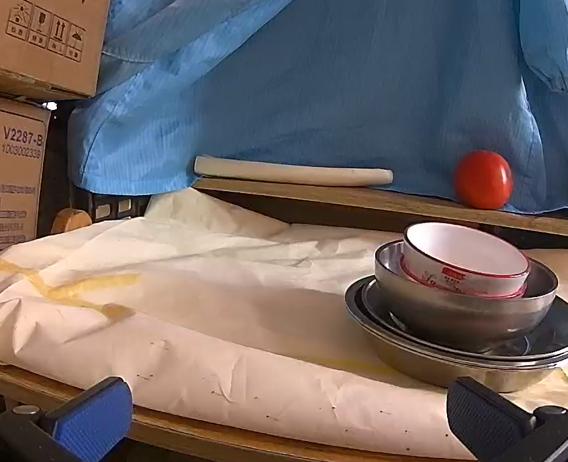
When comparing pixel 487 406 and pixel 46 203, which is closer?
pixel 487 406

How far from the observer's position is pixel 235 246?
53.0 centimetres

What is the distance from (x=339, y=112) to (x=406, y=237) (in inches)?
12.50

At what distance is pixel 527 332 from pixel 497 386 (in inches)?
1.79

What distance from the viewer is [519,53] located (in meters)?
0.516

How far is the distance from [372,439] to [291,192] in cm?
37.6

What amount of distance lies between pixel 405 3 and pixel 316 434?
21.20 inches

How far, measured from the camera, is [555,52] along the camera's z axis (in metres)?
0.437

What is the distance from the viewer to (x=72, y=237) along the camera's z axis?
1.231 ft

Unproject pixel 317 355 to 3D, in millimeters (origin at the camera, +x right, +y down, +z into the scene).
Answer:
(20, 74, 289)

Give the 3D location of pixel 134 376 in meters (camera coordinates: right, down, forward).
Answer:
(-0.074, 0.071, 0.228)

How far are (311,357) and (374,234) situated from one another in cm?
30.8

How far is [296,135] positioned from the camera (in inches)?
23.57

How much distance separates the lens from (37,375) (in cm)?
23.4

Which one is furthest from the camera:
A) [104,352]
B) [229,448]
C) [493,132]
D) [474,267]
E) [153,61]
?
[493,132]

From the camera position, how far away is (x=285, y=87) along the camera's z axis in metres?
0.584

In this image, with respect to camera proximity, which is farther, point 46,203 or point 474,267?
point 46,203

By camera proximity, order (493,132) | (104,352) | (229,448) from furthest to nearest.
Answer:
(493,132)
(104,352)
(229,448)

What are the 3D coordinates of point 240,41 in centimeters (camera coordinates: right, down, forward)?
(-4.6, -20.0, 49.4)

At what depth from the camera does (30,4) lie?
0.938 ft

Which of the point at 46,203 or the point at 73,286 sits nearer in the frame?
the point at 73,286

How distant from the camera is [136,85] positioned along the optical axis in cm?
43.9

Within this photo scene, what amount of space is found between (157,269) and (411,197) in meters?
0.315
